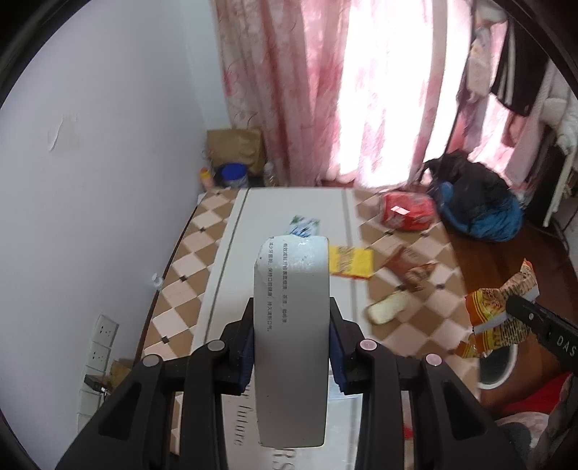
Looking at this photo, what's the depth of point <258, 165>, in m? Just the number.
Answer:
1.053
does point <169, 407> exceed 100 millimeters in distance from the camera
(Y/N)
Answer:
N
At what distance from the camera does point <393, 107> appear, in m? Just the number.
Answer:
0.724
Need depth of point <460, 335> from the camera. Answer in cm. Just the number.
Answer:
25.6
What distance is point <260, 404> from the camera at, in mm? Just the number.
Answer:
89
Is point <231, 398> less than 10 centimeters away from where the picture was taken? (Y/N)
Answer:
N
